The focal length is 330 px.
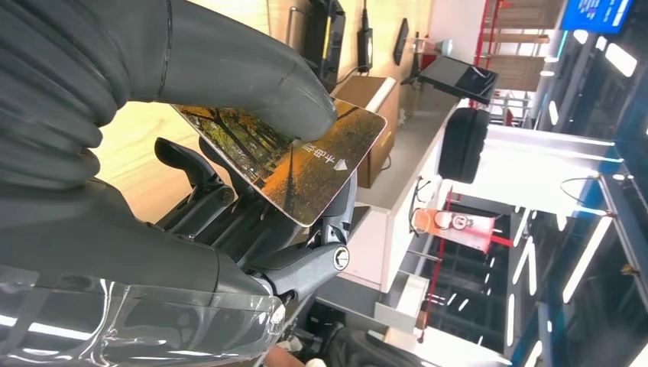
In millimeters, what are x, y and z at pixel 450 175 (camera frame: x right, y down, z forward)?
(405, -39, 1046)

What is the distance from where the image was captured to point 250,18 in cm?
51.1

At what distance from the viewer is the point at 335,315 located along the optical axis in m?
2.79

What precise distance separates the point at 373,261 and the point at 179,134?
0.43 m

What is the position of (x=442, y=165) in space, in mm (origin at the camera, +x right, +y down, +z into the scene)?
(382, -71, 1049)

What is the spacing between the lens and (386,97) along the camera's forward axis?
804mm

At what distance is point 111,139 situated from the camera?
363 mm

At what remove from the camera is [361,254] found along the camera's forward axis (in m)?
0.68

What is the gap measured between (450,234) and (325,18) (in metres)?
0.53

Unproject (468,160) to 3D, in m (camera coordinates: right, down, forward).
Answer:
(0.435, -0.081, 0.984)

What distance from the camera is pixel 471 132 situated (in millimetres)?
961

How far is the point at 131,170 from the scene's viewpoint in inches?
15.40

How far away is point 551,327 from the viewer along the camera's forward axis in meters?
3.11

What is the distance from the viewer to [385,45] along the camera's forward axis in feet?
3.63
